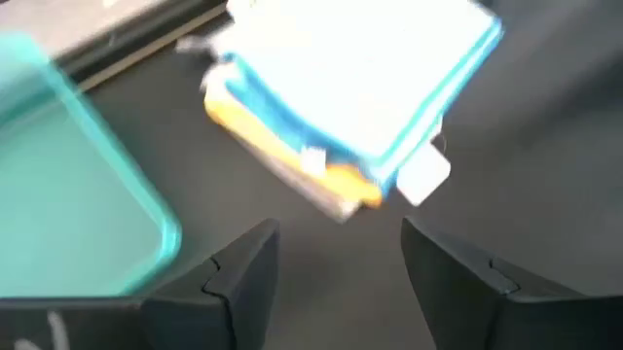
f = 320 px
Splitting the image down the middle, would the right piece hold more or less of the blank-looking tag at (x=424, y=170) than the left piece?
more
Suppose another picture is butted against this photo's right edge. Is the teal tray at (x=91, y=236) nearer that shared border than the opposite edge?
no
